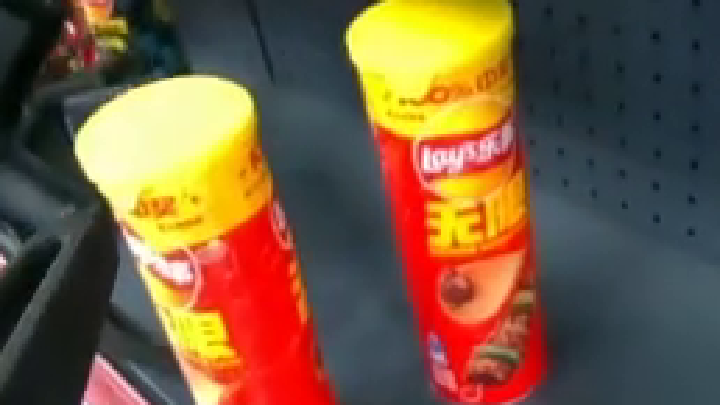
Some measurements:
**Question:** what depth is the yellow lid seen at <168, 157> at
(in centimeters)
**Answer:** Close to 31.9 centimeters.

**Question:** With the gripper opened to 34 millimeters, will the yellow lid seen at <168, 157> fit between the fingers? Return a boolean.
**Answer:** false

